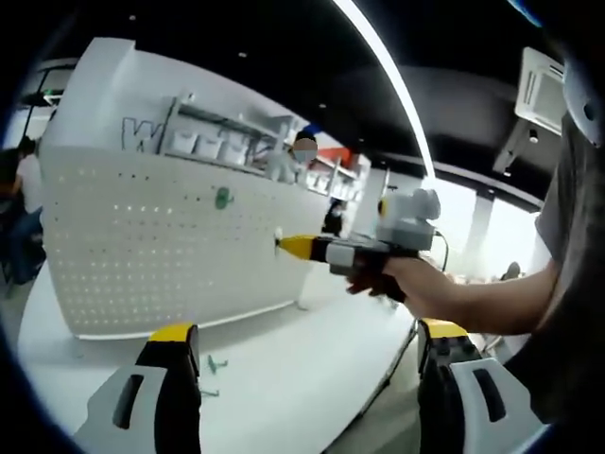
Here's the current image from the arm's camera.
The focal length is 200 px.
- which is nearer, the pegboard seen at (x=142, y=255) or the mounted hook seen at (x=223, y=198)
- The pegboard
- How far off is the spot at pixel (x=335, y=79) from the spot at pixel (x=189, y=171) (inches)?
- 111.6 in
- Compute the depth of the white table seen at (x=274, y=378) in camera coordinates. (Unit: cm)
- 32.8 cm
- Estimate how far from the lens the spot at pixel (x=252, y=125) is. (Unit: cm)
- 233.6 cm
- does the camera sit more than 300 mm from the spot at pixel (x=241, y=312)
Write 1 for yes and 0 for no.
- 1
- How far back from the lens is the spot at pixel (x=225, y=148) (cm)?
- 208.0 cm
